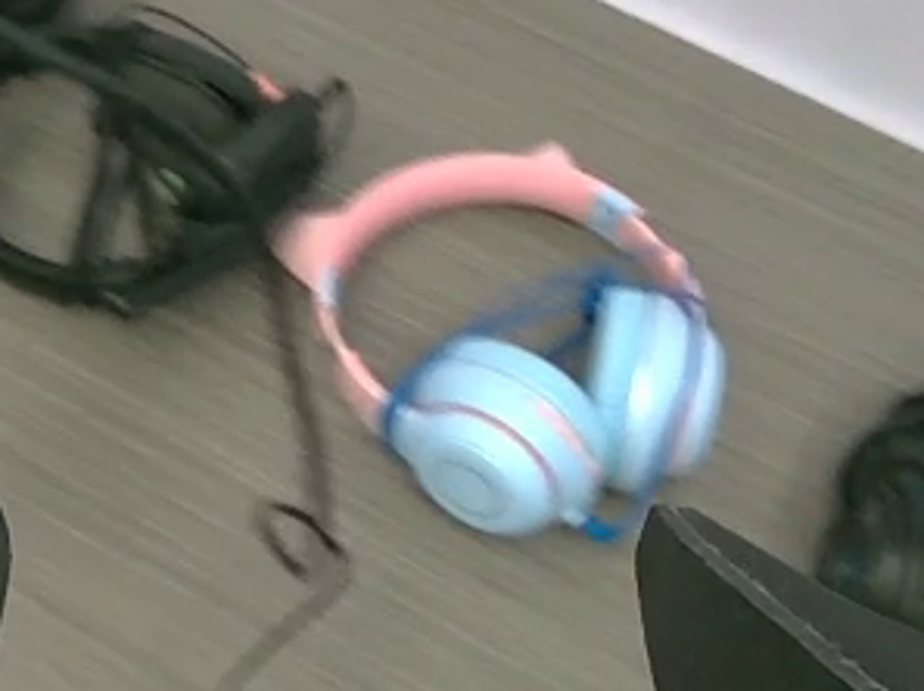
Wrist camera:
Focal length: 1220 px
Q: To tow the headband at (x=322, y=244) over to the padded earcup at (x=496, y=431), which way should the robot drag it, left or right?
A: right
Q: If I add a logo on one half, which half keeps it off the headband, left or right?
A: right
